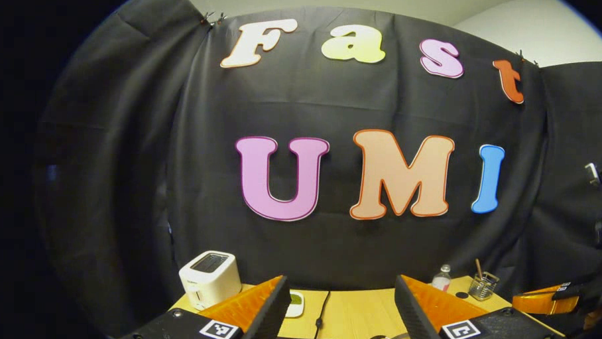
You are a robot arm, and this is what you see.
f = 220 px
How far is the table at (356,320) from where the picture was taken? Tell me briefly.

Estimated at 18.0 inches.

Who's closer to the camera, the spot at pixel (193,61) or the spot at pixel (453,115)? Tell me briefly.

The spot at pixel (453,115), I think.

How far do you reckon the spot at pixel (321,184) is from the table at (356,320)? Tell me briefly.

Approximately 19.2 inches.

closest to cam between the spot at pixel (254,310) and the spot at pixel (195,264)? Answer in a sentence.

It looks like the spot at pixel (254,310) is nearer.

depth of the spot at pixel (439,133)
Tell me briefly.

Maybe 22.6 inches.

